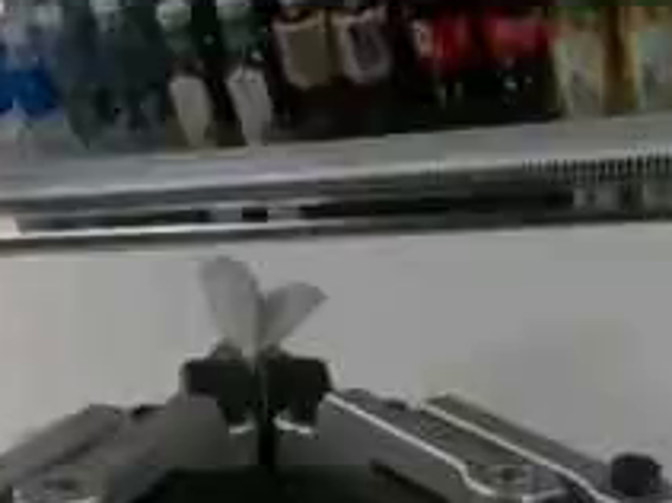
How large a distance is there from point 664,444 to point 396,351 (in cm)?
7.5

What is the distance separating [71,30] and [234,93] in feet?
0.684

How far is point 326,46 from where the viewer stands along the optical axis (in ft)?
3.735

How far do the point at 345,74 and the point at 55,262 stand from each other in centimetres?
81.2

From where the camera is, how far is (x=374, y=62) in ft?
3.736

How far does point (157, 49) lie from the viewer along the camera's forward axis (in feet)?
3.979

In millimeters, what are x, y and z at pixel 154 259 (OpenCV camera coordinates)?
(-64, 2, 366)

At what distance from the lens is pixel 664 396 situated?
270 millimetres

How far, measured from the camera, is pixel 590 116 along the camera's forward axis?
1.115 metres

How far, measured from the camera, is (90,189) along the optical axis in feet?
4.094

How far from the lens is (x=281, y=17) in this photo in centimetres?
113.8

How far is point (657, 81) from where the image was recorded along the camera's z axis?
1078 mm

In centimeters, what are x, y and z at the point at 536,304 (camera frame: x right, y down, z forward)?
(5.5, 1.4, 30.7)

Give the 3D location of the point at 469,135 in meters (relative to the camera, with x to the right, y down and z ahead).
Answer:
(0.139, -0.125, 1.135)

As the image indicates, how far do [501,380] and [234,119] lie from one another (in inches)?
38.70

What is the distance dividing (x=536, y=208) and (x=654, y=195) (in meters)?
0.115

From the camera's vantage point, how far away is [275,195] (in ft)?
3.892
